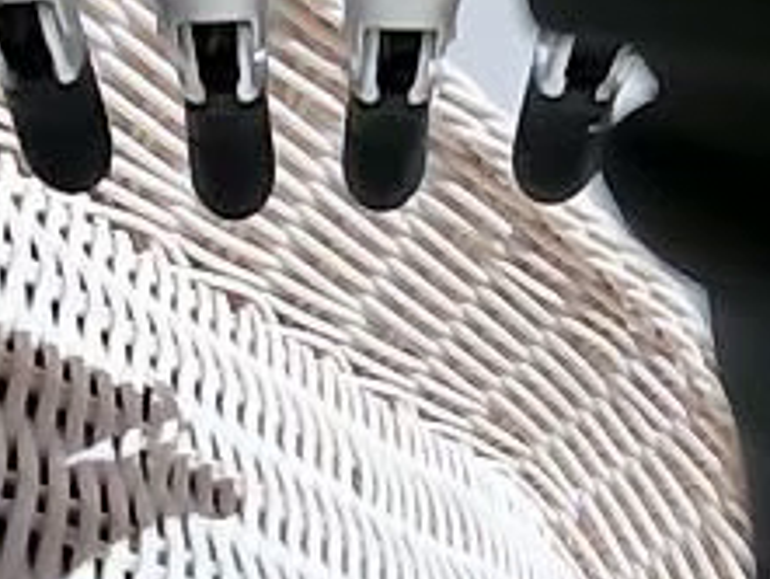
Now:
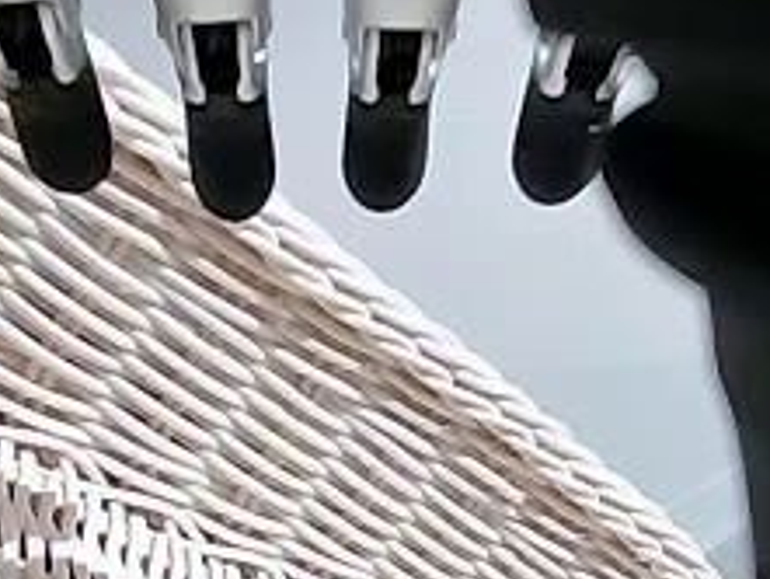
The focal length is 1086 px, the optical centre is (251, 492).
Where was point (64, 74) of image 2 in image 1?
on the gripper
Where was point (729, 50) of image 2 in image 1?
on the gripper
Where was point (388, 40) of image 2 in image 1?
on the gripper
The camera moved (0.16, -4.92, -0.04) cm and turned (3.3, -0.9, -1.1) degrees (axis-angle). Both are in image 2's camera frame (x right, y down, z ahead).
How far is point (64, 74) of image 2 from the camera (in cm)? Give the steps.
In image 1: it moves with the camera, so can't triangulate
Depth: about 13.3 cm
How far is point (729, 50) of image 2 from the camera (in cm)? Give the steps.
In image 1: it moves with the camera, so can't triangulate
Depth: about 5.3 cm
